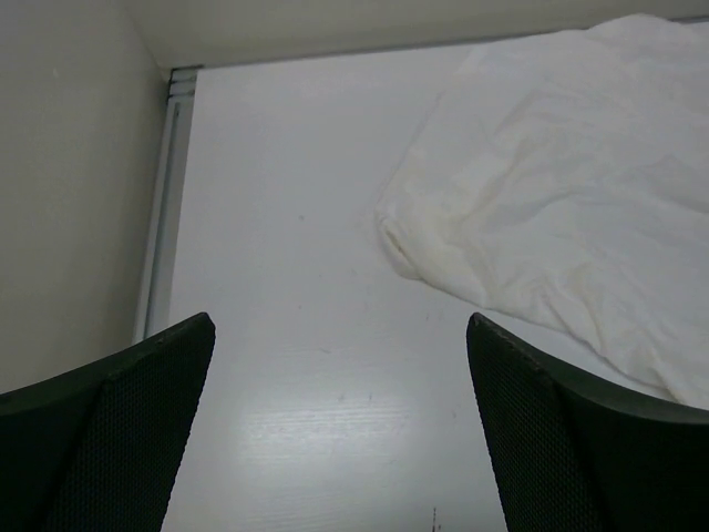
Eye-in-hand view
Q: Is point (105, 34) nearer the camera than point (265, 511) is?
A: Nope
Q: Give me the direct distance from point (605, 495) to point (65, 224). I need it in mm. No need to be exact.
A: 496 mm
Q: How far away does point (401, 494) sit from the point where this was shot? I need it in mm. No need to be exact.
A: 404 mm
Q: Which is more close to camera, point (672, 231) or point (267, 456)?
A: Point (267, 456)
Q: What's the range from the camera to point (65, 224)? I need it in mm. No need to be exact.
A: 430 mm
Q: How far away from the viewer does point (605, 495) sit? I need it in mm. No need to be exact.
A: 67 mm
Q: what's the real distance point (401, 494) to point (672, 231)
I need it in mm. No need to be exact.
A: 421 mm
